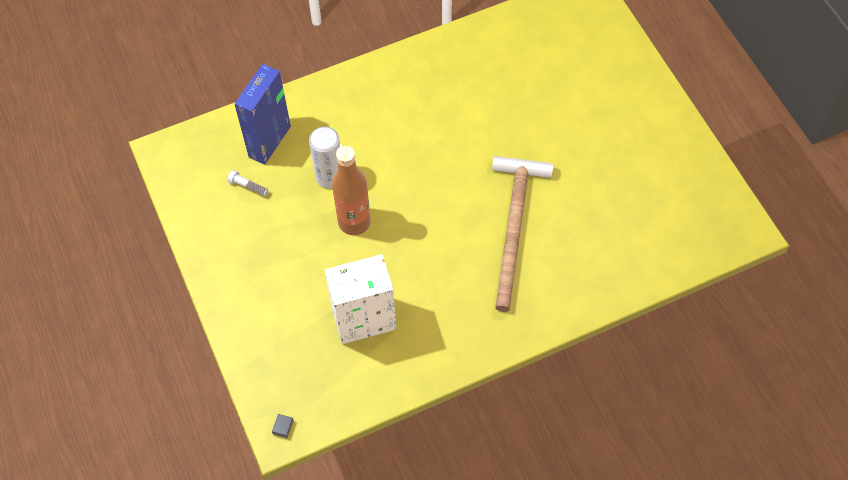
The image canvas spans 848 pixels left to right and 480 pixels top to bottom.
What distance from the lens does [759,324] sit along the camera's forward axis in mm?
3044

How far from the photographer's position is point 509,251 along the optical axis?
6.930ft

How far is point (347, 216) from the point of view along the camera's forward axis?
2098 millimetres

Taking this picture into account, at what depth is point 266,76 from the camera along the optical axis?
6.907 feet

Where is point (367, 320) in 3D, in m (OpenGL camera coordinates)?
(-0.094, -0.135, -2.005)

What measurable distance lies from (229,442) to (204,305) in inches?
35.61

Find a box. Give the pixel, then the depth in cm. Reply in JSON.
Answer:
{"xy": [361, 298], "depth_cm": 192.4}

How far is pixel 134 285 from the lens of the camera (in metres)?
3.115

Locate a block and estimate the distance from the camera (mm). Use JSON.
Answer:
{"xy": [282, 426], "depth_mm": 1978}

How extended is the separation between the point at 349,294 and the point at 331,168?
1.012ft

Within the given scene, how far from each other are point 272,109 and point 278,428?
0.573 metres

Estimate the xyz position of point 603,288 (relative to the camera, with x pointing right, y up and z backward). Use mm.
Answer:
(315, -85, -2105)

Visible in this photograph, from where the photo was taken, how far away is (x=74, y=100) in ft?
11.111

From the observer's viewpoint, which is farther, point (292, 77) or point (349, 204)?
point (292, 77)

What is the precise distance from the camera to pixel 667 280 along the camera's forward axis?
2.111 m

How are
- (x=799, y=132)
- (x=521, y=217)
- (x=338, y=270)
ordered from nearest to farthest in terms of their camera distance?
(x=338, y=270) → (x=521, y=217) → (x=799, y=132)

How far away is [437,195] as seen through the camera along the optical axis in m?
2.196

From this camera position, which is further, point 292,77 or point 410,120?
point 292,77

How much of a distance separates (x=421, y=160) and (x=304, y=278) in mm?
319
